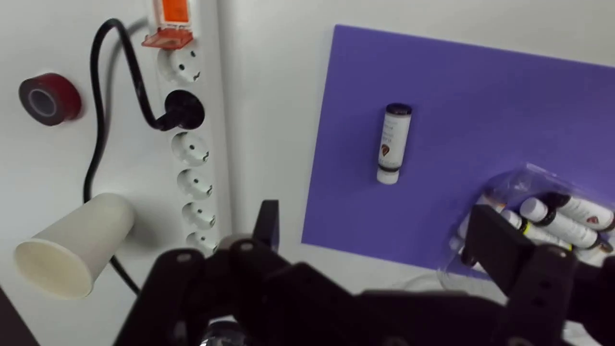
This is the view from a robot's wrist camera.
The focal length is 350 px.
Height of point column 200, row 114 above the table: 41 mm.
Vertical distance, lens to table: 341 mm.
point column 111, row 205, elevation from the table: 18 mm.
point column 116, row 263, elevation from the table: 0 mm.
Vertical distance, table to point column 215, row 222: 34 mm.
